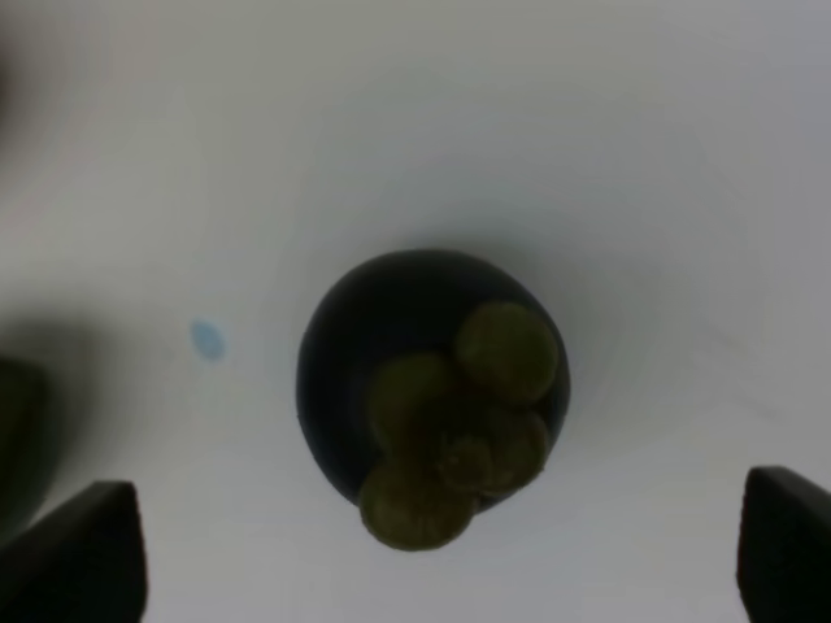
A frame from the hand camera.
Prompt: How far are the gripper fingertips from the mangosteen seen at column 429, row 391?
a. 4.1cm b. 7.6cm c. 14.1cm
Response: a

